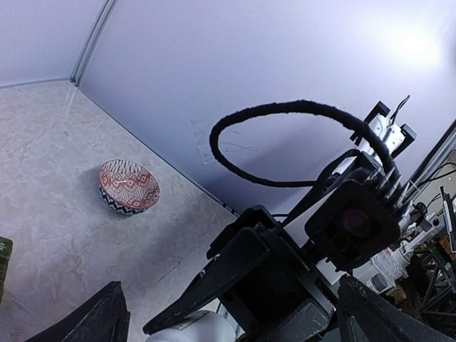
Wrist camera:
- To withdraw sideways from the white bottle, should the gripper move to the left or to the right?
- Right.
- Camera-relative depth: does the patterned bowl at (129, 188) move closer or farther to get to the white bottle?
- Closer.
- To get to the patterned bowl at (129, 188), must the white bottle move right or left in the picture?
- Left.
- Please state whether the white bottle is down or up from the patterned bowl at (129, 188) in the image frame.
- Down.
